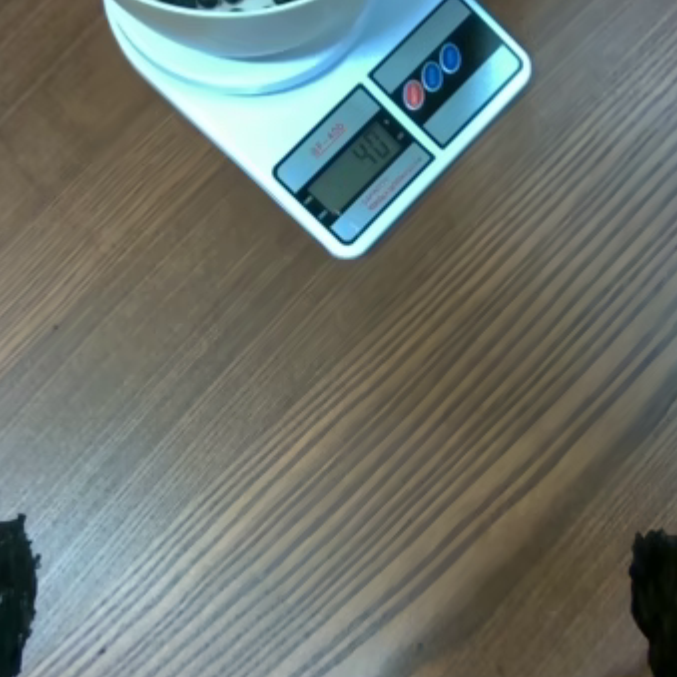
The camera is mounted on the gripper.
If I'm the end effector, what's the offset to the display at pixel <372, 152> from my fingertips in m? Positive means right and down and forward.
0.011, -0.010, 0.265
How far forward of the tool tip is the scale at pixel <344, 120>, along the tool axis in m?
0.271
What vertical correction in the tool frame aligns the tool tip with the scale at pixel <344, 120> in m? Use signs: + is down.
-0.024
